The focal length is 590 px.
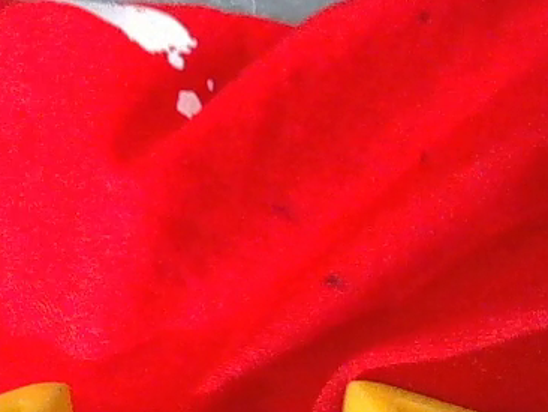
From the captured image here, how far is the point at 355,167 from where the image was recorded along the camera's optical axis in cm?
10.3

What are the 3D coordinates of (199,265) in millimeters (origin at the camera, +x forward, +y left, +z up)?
(115, 15, -12)

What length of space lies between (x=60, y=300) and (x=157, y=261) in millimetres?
30

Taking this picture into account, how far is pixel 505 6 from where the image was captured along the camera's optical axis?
0.306 ft

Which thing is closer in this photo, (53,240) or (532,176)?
(532,176)

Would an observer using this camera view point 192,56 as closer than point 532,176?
No

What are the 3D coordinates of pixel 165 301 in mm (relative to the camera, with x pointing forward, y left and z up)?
(118, 22, -19)

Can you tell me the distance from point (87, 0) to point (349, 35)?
0.069 metres

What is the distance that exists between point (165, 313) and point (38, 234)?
1.46 inches

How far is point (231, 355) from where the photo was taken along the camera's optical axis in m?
0.113

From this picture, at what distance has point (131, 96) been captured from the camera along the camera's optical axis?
0.380 ft

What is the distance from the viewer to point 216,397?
0.380 feet

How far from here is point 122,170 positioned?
11.6 cm

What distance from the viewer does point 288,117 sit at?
104mm

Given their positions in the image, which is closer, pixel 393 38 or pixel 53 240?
pixel 393 38

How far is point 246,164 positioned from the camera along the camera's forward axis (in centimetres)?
10.8

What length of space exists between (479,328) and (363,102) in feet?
0.135

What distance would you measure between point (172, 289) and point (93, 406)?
1.43 inches

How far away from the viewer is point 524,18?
0.303ft

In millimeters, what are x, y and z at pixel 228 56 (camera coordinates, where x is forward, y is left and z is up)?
(114, 9, 29)
